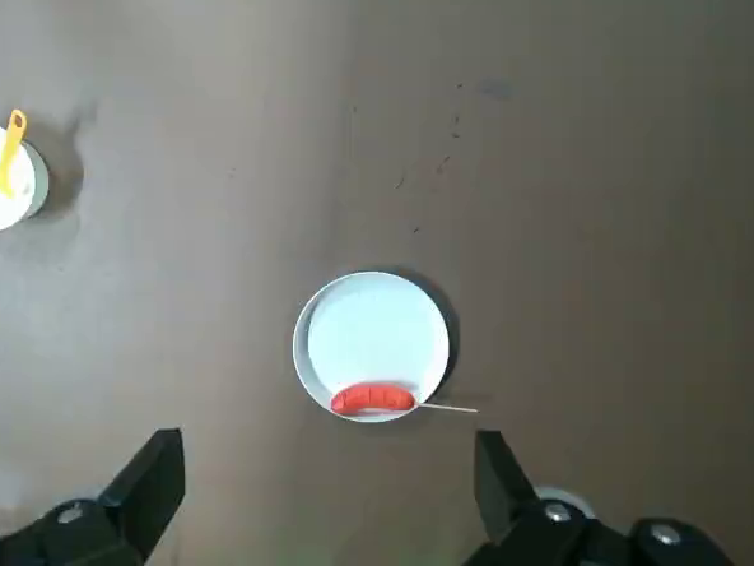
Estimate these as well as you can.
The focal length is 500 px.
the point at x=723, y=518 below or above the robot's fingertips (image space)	below
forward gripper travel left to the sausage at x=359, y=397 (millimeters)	410
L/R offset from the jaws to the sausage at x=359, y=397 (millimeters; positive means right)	+7
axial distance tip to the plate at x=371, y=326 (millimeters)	432
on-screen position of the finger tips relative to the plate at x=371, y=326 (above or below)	below
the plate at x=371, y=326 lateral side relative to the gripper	right
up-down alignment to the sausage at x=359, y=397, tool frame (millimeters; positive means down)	+153
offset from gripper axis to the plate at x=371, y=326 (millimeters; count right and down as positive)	+21, +73
